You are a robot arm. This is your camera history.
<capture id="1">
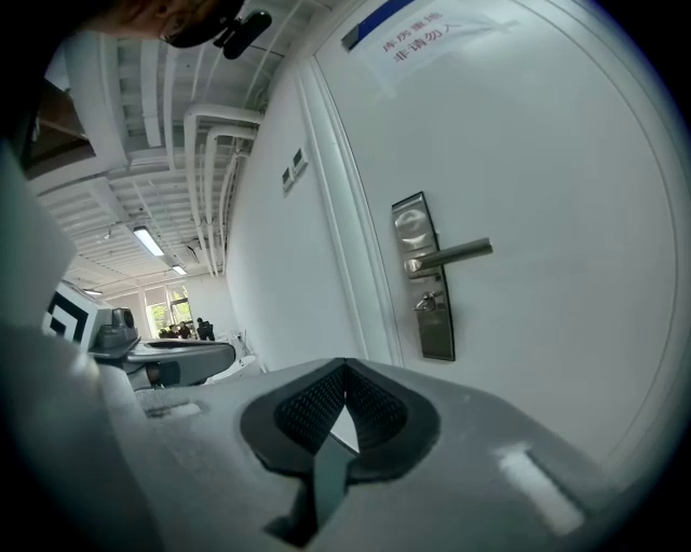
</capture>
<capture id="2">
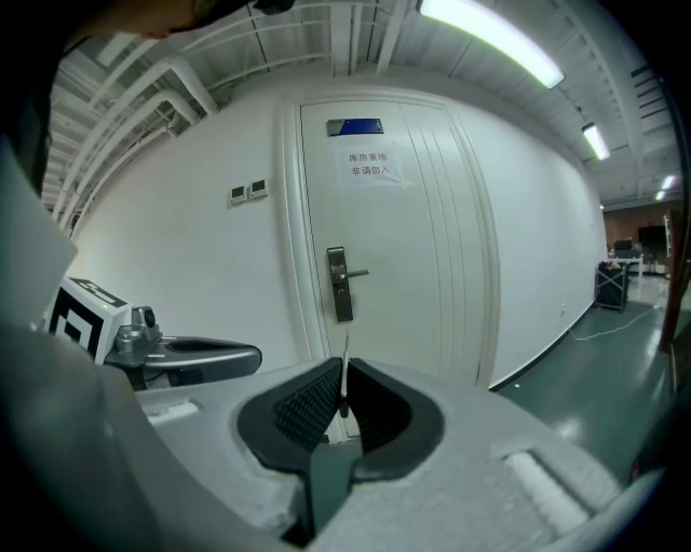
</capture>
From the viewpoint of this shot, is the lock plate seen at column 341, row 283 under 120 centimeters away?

yes

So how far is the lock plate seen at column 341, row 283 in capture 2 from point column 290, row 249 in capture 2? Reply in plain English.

Straight-line distance, the lock plate seen at column 341, row 283 in capture 2 to point column 290, row 249 in capture 2: 26.5 centimeters.

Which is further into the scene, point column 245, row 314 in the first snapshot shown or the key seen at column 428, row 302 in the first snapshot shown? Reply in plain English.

Measured from the camera, the farther of point column 245, row 314 in the first snapshot shown and the key seen at column 428, row 302 in the first snapshot shown is point column 245, row 314 in the first snapshot shown.

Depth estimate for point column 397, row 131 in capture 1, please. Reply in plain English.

The depth at point column 397, row 131 in capture 1 is 26.4 centimeters.

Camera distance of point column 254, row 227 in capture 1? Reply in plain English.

The range from the camera to point column 254, row 227 in capture 1 is 110.0 centimeters.

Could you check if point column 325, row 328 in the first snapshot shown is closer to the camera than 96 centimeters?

yes

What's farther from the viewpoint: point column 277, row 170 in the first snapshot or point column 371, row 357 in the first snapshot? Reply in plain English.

Between point column 277, row 170 in the first snapshot and point column 371, row 357 in the first snapshot, the object deeper in the scene is point column 277, row 170 in the first snapshot.

